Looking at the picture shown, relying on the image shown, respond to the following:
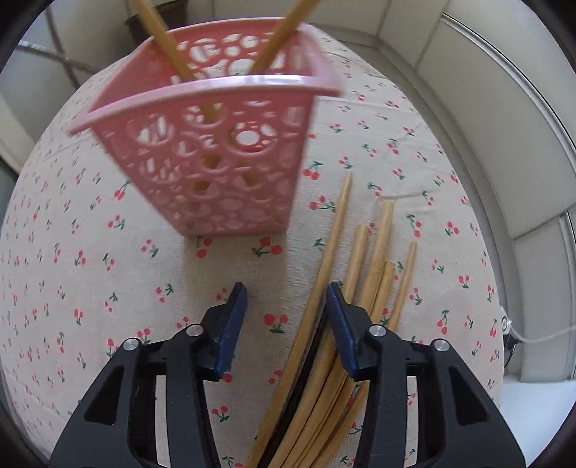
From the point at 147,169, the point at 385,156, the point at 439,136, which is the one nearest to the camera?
the point at 147,169

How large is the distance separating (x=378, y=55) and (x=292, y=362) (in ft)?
4.134

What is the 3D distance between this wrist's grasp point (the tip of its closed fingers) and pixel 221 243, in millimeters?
50

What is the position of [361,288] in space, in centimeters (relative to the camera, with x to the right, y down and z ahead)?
(4.5, 3.2, 12.8)

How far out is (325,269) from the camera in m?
0.128

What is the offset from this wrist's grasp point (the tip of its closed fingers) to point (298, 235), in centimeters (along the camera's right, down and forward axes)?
(0.7, -3.4, 0.8)

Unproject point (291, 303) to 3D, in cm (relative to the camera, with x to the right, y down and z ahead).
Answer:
(0.2, 3.9, 12.4)

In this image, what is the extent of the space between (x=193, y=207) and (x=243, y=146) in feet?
0.157

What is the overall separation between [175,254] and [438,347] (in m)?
0.147

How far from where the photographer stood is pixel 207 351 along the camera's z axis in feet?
0.228

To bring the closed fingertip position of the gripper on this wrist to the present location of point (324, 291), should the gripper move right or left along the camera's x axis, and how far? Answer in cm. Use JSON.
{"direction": "right", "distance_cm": 2.1}

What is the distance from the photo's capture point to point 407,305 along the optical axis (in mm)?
127

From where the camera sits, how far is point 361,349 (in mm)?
72

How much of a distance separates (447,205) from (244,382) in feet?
0.678

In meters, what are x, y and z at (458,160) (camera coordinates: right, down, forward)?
(0.579, -0.255, 0.557)

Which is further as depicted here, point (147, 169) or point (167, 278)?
point (167, 278)

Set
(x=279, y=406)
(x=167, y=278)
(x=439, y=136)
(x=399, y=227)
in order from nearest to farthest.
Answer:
(x=279, y=406) < (x=167, y=278) < (x=399, y=227) < (x=439, y=136)

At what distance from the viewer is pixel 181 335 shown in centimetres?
7.2

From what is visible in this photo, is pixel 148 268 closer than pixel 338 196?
Yes

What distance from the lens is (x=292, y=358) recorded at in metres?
0.109

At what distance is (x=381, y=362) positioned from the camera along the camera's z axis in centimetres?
6.1

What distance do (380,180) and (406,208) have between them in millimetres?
30

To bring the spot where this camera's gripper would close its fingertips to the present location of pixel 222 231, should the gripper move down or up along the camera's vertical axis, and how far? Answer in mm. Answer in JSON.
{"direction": "up", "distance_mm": 37}

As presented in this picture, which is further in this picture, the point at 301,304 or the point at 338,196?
the point at 338,196

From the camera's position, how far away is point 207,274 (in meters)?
0.125

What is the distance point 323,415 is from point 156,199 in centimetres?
14.4

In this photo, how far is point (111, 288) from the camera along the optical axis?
11.3 cm
